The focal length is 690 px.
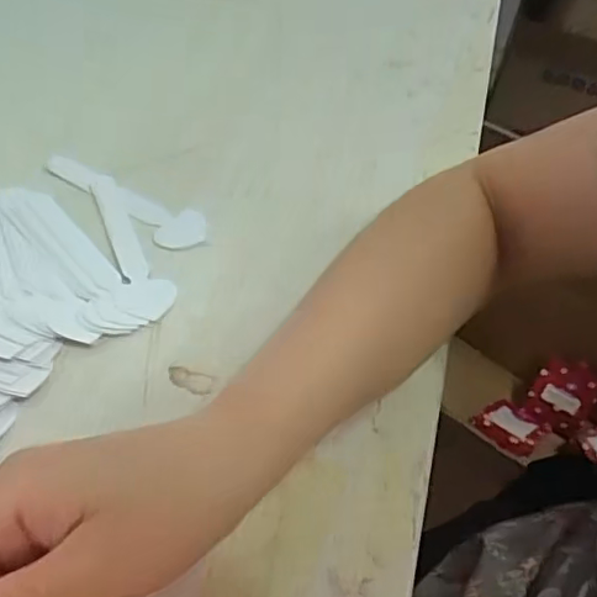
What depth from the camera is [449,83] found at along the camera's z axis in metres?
0.55

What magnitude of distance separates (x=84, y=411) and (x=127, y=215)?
140 millimetres

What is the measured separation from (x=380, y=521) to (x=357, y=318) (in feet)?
0.33

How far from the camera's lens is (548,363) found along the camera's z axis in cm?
111.1

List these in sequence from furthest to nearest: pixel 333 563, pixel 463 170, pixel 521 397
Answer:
1. pixel 521 397
2. pixel 463 170
3. pixel 333 563

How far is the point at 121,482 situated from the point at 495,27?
1.747ft

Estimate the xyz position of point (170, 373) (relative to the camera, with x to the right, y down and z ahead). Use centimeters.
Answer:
(-6.8, 4.0, 36.6)

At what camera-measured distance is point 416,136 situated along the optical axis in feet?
1.65

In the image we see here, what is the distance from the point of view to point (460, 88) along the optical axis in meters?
0.55

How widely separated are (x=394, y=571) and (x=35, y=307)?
0.23m

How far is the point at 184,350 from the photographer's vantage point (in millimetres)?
375

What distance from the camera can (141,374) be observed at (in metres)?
0.36

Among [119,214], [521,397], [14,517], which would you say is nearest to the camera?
[14,517]

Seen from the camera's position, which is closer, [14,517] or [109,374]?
[14,517]

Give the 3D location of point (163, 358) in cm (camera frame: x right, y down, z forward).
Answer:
(-7.3, 3.2, 37.0)

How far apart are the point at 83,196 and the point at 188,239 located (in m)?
0.08

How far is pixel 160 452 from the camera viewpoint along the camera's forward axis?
224 mm

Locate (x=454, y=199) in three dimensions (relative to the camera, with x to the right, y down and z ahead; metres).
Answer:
(0.079, -0.050, 0.349)

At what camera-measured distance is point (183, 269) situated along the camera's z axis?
407mm

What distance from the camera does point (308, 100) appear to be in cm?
53.4

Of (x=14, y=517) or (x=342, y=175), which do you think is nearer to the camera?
(x=14, y=517)

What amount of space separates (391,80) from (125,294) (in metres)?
0.29

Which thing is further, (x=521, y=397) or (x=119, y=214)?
(x=521, y=397)
